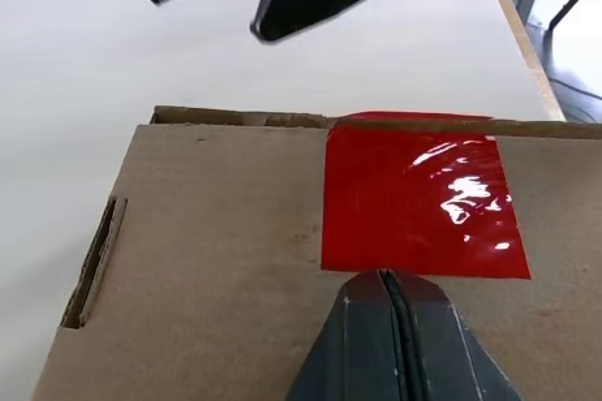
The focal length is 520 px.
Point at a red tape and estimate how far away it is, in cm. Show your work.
Pixel: (422, 208)
Endpoints: (325, 189), (511, 198)
Apparent size = √((511 − 325)² + (198 − 189)²) = 186 px
Real size ≈ 4.4 cm
Distance = focal length × real size ÷ apparent size = 520 × 4.4 ÷ 186 = 12.3 cm
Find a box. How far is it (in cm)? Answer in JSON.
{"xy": [245, 332], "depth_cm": 9.7}
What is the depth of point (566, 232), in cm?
11.7
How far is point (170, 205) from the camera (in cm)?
11.7
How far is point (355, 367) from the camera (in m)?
0.063
